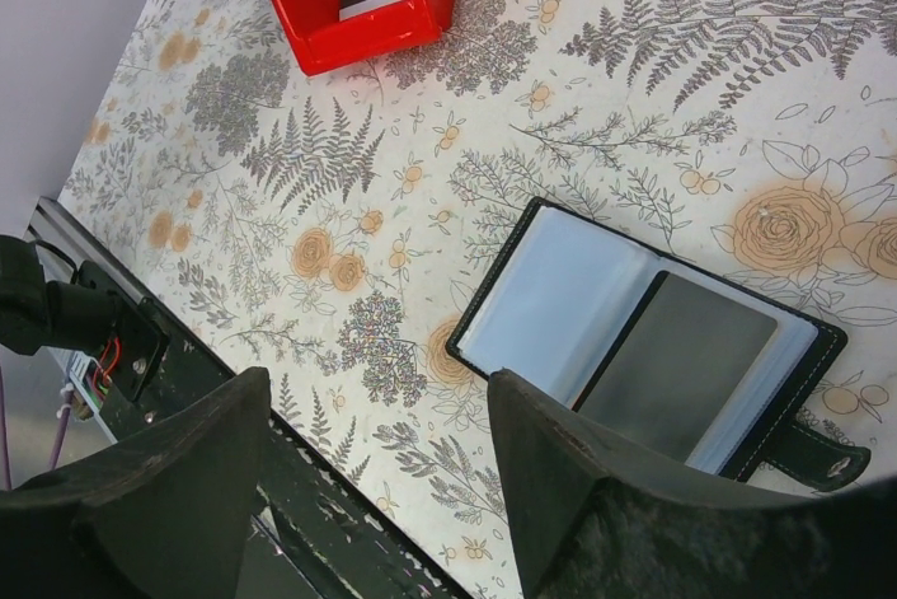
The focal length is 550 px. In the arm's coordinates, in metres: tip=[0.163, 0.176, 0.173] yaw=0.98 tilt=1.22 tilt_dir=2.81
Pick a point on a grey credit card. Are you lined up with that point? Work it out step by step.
Grey credit card: pixel (691, 340)
Spot straight below the gripper: (574, 416)
Error right in the image ≈ 0.059 m
Error up in the image ≈ 0.030 m
Image right, in the arm's axes = (cos(yaw), sin(yaw)) = (cos(0.98), sin(0.98)) = (0.557, 0.830)
Image up, in the arm's axes = (-sin(yaw), cos(yaw)) = (-0.830, 0.557)
Move = error right × image right + error up × image up = 0.059 × (0.557, 0.830) + 0.030 × (-0.830, 0.557) = (0.008, 0.066) m
Goal = tip + move = (0.163, 0.176) + (0.008, 0.066) = (0.171, 0.242) m
Distance to move = √(0.008² + 0.066²) = 0.066 m
Lined up (within 0.02 m)? 0.066 ≥ 0.02, so no
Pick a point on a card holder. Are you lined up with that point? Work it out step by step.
Card holder: pixel (580, 304)
Spot straight below the gripper: (574, 416)
Error right in the image ≈ 0.011 m
Error up in the image ≈ 0.055 m
Image right, in the arm's axes = (cos(yaw), sin(yaw)) = (cos(0.98), sin(0.98)) = (0.557, 0.830)
Image up, in the arm's axes = (-sin(yaw), cos(yaw)) = (-0.830, 0.557)
Move = error right × image right + error up × image up = 0.011 × (0.557, 0.830) + 0.055 × (-0.830, 0.557) = (-0.040, 0.040) m
Goal = tip + move = (0.163, 0.176) + (-0.040, 0.040) = (0.123, 0.216) m
Distance to move = √((-0.040)² + 0.040²) = 0.057 m
Lined up (within 0.02 m)? 0.057 ≥ 0.02, so no
